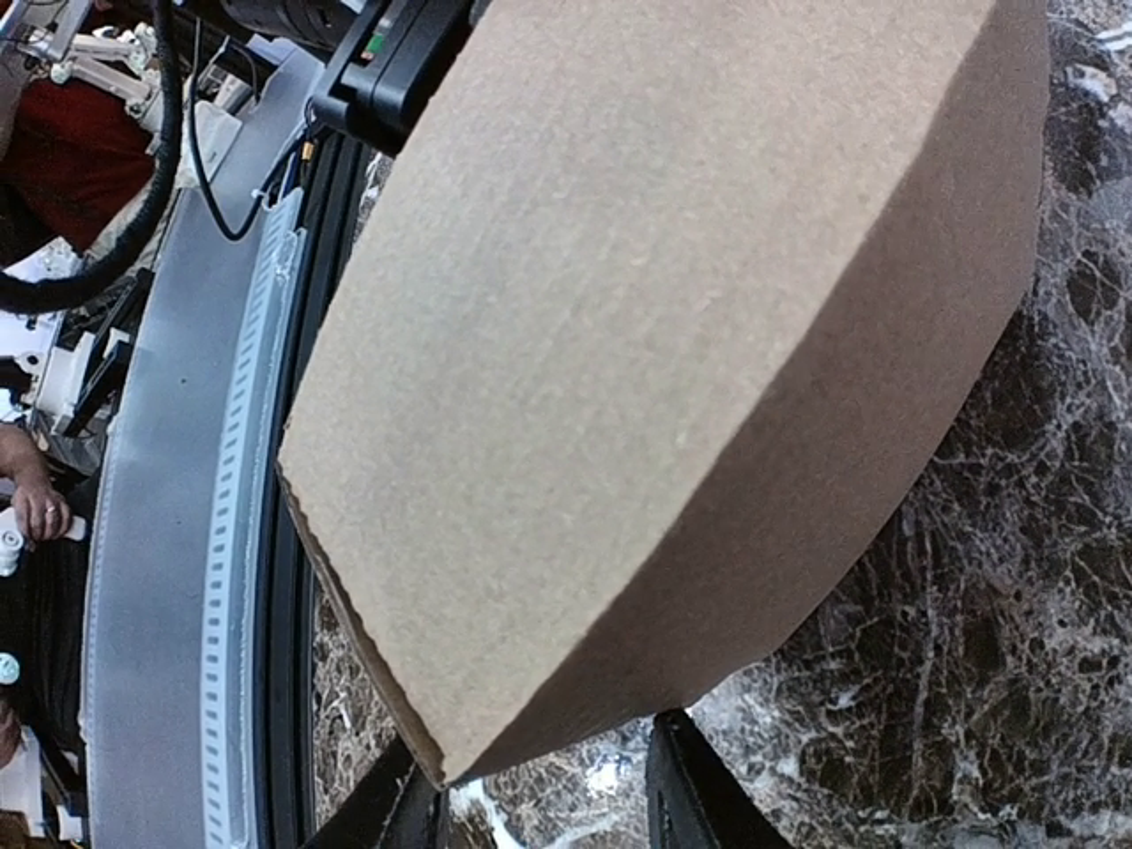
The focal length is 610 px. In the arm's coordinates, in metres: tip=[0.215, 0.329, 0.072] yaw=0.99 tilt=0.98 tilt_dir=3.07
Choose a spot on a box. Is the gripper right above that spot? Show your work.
Box: at (690, 273)
Spot straight below the gripper: (692, 701)
Offset right in the picture: about 0.049 m
Offset up in the picture: about 0.043 m
Picture right, in the arm's axes = (cos(yaw), sin(yaw)) = (cos(0.99), sin(0.99)) = (0.549, 0.836)
Picture up, in the arm's axes = (-sin(yaw), cos(yaw)) = (-0.836, 0.549)
Move = offset right * picture right + offset up * picture up = 0.049 * (0.549, 0.836) + 0.043 * (-0.836, 0.549) = (-0.009, 0.065) m
New position = tip + move = (0.215, 0.329) + (-0.009, 0.065) = (0.206, 0.394) m
Distance to move = sqrt((-0.009)^2 + 0.065^2) = 0.066 m
Lined up (within 0.02 m)? 0.066 >= 0.02, so no
